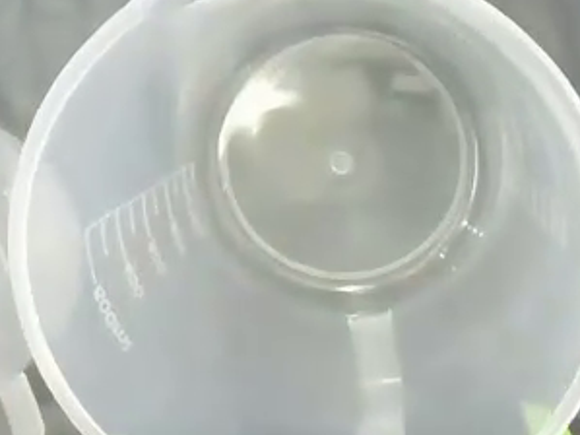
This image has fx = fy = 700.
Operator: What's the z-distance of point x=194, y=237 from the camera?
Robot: I'd estimate 18.9 centimeters.
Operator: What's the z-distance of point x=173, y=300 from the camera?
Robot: I'd estimate 16.0 centimeters.
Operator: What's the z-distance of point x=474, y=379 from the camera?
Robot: I'd estimate 13.2 centimeters.
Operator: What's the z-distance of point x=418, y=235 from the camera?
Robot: I'd estimate 21.3 centimeters.
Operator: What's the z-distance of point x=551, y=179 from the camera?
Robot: I'd estimate 11.6 centimeters.
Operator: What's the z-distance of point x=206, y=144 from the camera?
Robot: I'd estimate 20.6 centimeters.
